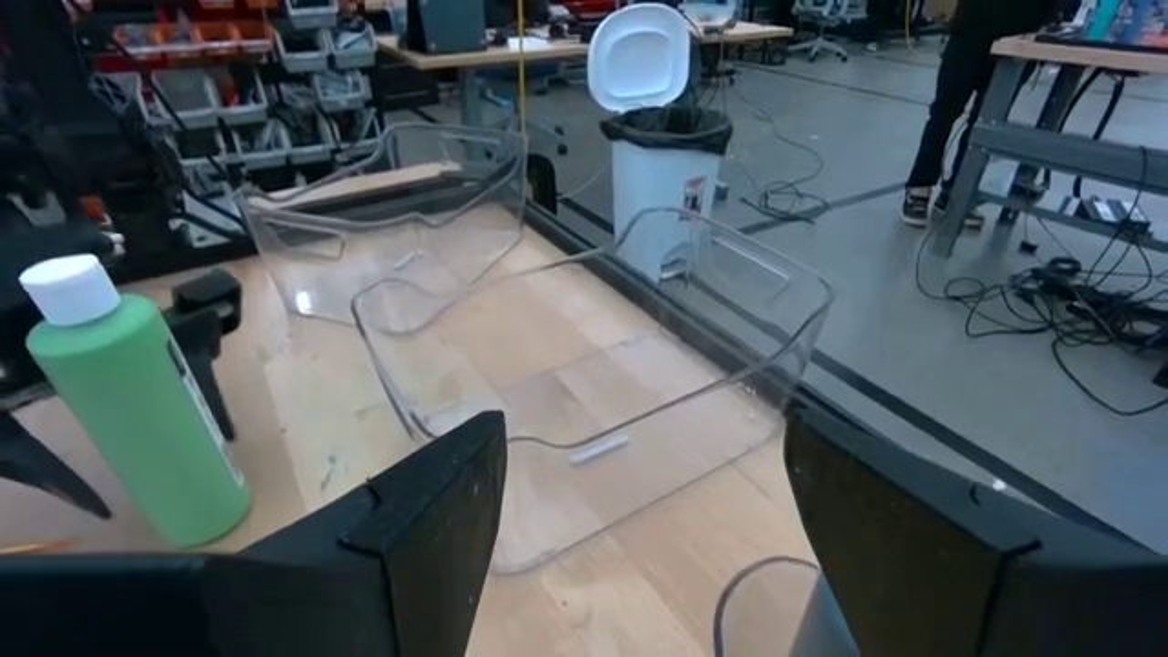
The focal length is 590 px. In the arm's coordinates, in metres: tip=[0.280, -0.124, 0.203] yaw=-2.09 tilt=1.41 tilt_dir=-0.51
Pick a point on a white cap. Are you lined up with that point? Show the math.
White cap: pixel (66, 283)
Spot straight below the gripper: below the picture
Gap right in the picture ≈ -0.230 m
Gap up in the picture ≈ 0.135 m
Picture right, in the arm's axes = (cos(yaw), sin(yaw)) = (cos(-2.09), sin(-2.09)) = (-0.496, -0.868)
Picture up, in the arm's axes = (-sin(yaw), cos(yaw)) = (0.868, -0.496)
Move = gap right × picture right + gap up × picture up = -0.230 × (-0.496, -0.868) + 0.135 × (0.868, -0.496) = (0.231, 0.133) m
Goal = tip + move = (0.280, -0.124) + (0.231, 0.133) = (0.511, 0.009) m
Length of the move = √(0.231² + 0.133²) = 0.267 m
Lined up (within 0.02 m)? 0.267 ≥ 0.02, so no
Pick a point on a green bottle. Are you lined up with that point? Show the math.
Green bottle: pixel (103, 347)
Spot straight below the gripper: below the picture
Gap right in the picture ≈ -0.220 m
Gap up in the picture ≈ 0.127 m
Picture right, in the arm's axes = (cos(yaw), sin(yaw)) = (cos(-2.09), sin(-2.09)) = (-0.496, -0.868)
Picture up, in the arm's axes = (-sin(yaw), cos(yaw)) = (0.868, -0.496)
Move = gap right × picture right + gap up × picture up = -0.220 × (-0.496, -0.868) + 0.127 × (0.868, -0.496) = (0.219, 0.128) m
Goal = tip + move = (0.280, -0.124) + (0.219, 0.128) = (0.499, 0.004) m
Length of the move = √(0.219² + 0.128²) = 0.254 m
Lined up (within 0.02 m)? 0.254 ≥ 0.02, so no
